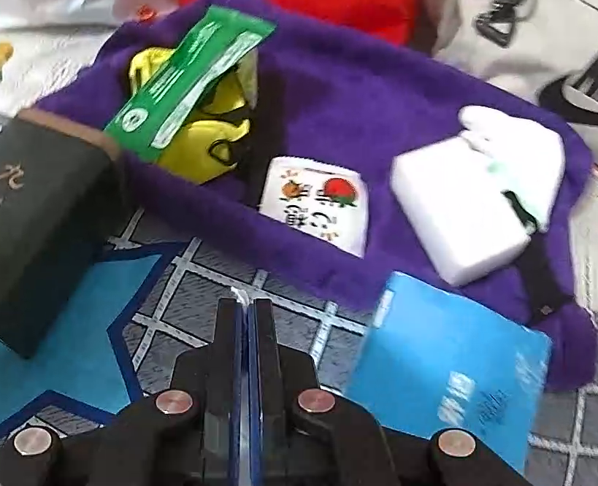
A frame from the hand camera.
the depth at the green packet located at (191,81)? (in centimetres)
Around 26 cm.
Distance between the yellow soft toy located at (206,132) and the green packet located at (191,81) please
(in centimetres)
Around 4 cm.
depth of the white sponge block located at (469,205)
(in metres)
Around 0.24 m.
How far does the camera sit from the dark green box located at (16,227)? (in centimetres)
Around 18 cm.
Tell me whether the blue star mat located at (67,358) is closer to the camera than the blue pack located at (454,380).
No.
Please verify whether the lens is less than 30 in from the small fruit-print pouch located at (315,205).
Yes.
